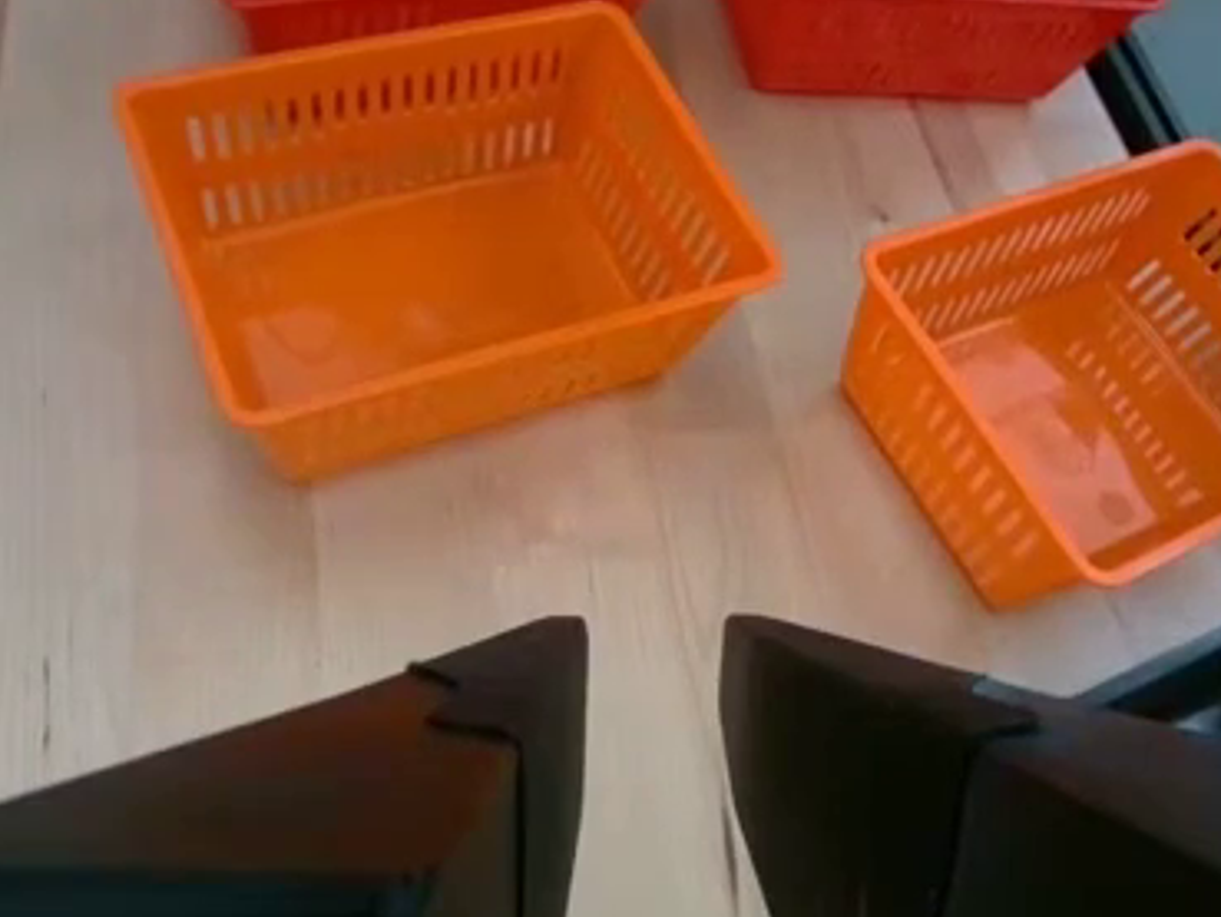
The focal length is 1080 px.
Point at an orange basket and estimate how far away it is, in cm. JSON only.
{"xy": [445, 236], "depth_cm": 35.2}
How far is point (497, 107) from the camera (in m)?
0.344
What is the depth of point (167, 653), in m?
0.274
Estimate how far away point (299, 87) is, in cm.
30.6
